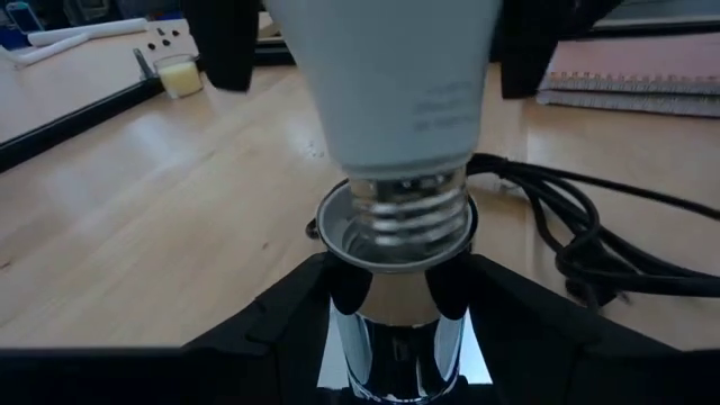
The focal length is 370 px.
Operator: Is the distance from the camera to the surface at (117, 92) greater than the distance to the surface at (440, 212)?
Robot: yep
Operator: the depth at the surface at (305, 246), in mm?
Robot: 213
Operator: Say the depth of the surface at (88, 252). (in mm)
Robot: 232
Operator: Estimate the distance that separates the surface at (305, 246) and the surface at (88, 252). (in mm)
Robot: 145
Operator: How much is the distance from the surface at (117, 92) to the surface at (440, 212), in mm?
Robot: 519
